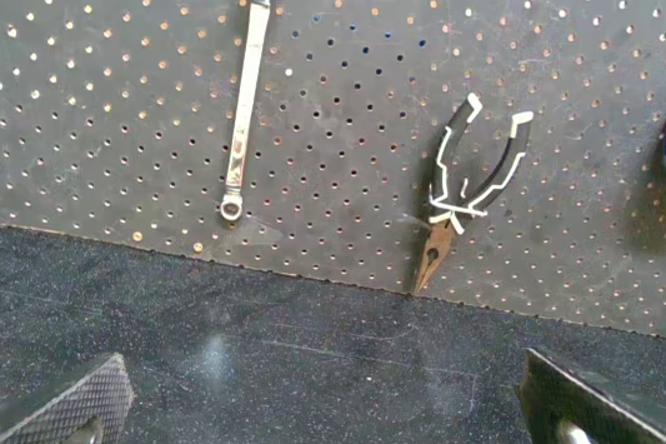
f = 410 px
need the TCP aimed at the pegboard at (x=79, y=89), camera frame up or down?
Up
how much do we shift the wrist sideways to center the fingers on the pliers at (x=460, y=200)
A rough figure will do.
Right 4 inches
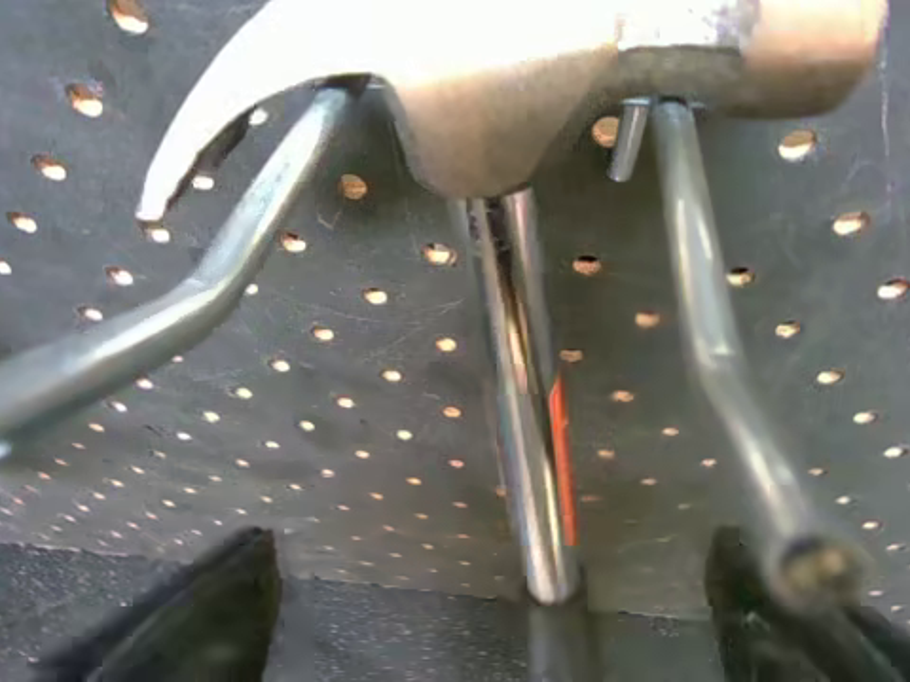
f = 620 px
need the TCP aimed at the pegboard at (x=907, y=207), camera frame up or down?
Up
